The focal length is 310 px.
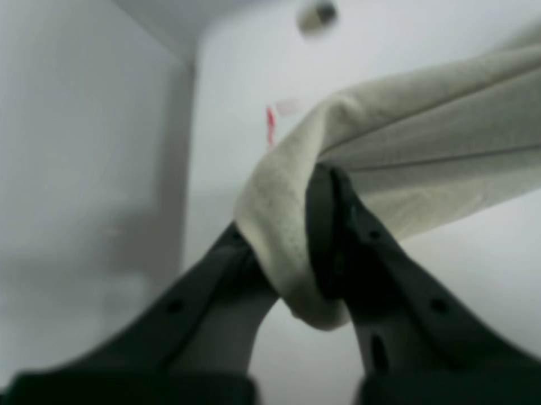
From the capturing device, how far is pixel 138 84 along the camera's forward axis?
65.3 cm

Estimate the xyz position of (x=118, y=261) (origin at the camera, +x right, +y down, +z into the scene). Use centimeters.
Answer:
(-26.0, 10.3, 57.0)

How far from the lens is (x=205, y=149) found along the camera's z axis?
19.95 inches

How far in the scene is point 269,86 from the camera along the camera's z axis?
0.479 meters

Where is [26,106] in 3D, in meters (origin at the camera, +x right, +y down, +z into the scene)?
(-0.361, -0.143, 0.505)

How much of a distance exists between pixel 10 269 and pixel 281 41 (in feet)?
1.665

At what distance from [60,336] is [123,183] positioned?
26.3cm

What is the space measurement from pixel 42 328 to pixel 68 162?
253mm

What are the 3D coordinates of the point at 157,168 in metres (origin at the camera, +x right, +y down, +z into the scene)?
(-0.224, -0.069, 0.654)

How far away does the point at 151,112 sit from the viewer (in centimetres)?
66.5

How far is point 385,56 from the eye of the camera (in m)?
0.382

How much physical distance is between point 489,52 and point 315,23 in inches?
9.99

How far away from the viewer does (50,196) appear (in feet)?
1.685

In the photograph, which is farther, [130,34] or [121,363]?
[130,34]

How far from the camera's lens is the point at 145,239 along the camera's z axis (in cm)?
61.1

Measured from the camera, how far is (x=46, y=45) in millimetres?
534

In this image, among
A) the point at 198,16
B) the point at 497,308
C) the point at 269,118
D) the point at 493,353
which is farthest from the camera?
the point at 198,16

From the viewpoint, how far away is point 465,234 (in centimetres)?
27.6

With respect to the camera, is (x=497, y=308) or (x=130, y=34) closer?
(x=497, y=308)

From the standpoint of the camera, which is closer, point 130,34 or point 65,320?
point 65,320

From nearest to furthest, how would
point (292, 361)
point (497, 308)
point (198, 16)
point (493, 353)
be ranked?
point (493, 353)
point (497, 308)
point (292, 361)
point (198, 16)

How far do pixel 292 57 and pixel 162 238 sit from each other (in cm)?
41.2

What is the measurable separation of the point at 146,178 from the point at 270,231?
597 millimetres
